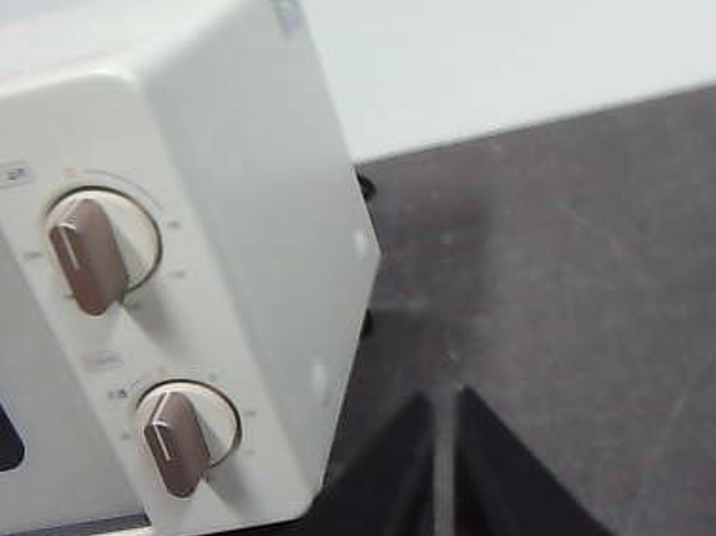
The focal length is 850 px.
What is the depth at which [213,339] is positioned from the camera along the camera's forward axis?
0.963ft

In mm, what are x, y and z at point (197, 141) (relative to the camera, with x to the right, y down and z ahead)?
(-51, -41, 279)

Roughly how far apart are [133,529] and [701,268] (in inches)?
11.86

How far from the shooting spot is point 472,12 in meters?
0.68

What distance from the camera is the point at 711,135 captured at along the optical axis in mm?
587

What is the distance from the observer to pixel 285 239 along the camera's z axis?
1.127 ft

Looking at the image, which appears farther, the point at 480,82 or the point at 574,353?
the point at 480,82

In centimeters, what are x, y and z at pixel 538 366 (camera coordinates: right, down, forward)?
(8.7, 4.8, 40.9)

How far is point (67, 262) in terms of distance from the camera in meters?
0.26

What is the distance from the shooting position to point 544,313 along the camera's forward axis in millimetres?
449

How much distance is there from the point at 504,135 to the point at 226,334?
0.47m

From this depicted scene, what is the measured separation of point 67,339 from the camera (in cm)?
30.1

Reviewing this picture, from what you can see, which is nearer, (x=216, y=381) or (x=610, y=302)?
(x=216, y=381)

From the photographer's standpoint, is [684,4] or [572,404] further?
[684,4]

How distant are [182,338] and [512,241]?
28.7cm

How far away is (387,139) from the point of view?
74.4cm

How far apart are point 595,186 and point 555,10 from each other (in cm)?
18.5

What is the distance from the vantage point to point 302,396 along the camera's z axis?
0.33 metres

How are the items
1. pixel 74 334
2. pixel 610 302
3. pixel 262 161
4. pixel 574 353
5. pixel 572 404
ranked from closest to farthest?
pixel 74 334 → pixel 262 161 → pixel 572 404 → pixel 574 353 → pixel 610 302

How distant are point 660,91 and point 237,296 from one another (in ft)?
1.72

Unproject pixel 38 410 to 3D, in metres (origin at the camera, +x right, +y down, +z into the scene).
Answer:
(-0.113, 0.050, 0.322)

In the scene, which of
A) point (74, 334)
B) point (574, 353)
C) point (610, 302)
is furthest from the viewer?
point (610, 302)

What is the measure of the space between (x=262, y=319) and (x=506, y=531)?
22.6 centimetres
